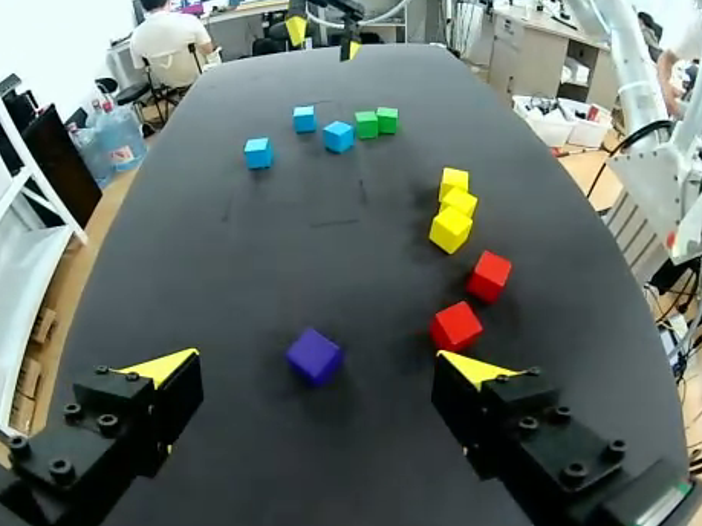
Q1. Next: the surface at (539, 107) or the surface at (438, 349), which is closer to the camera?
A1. surface at (438, 349)

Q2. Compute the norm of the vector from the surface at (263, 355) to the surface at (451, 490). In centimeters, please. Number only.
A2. 19

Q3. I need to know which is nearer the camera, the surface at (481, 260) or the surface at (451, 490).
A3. surface at (451, 490)

